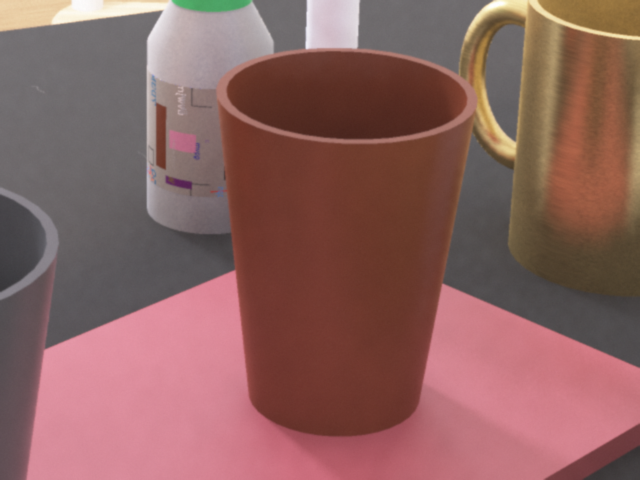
The mug at (569, 138) is how far from the camera? (Unit: inches) Number only.
Answer: 29.9
Which would the camera see as farther away: the cup at (341, 227) or point (273, 20)?
Answer: point (273, 20)
How far is point (143, 239) from me, looking through this camera? (Unit: inches) Number only.
Answer: 31.7
I need the actual distance from the cup at (341, 227) to the mug at (569, 138), not the on-screen one. (Unit: inches) Number only.
Answer: 6.3
i need the depth for point (385, 217)
(Unit: inches) Number only.
Answer: 24.6
Less than 33 in between the lens and point (380, 455)?
Answer: yes
How far from the camera would you say point (190, 445) is? (Unit: inches) Number only.
Answer: 25.8
